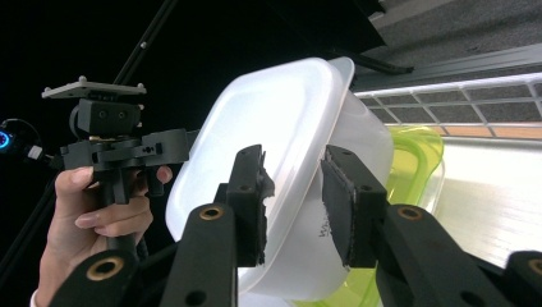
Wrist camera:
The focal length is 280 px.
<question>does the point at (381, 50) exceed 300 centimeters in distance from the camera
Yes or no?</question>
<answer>no</answer>
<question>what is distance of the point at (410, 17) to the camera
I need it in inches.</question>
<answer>Roughly 62.8 inches from the viewpoint.</answer>
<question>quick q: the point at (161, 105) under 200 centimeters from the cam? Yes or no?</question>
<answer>yes</answer>
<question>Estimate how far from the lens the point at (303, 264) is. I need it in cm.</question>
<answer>Roughly 11.5 centimeters from the viewpoint.</answer>
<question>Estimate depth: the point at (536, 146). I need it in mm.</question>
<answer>The camera is 149 millimeters from the point at (536, 146).</answer>
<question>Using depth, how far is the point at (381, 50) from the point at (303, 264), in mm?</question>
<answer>I get 1814 millimeters.</answer>
